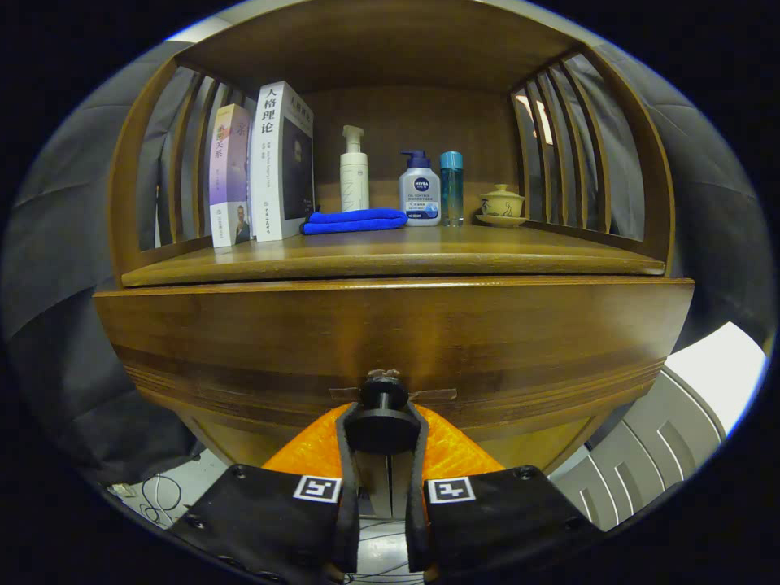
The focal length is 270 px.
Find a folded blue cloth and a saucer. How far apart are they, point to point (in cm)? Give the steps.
Folded blue cloth: at (355, 217), depth: about 32.9 cm
Saucer: at (502, 222), depth: about 39.0 cm
Difference in the image plane: about 23.0 cm
Depth difference = 39.0 - 32.9 = 6.1 cm
Distance = sqrt(difference in the image plane^2 + depth difference^2) = sqrt(23.0^2 + 6.1^2) = 23.8 cm
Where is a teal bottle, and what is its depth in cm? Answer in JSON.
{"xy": [451, 186], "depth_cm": 37.3}
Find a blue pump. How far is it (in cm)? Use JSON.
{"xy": [420, 190], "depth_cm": 36.2}
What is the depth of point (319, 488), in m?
0.061
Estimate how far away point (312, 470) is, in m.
0.078
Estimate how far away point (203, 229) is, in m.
0.300
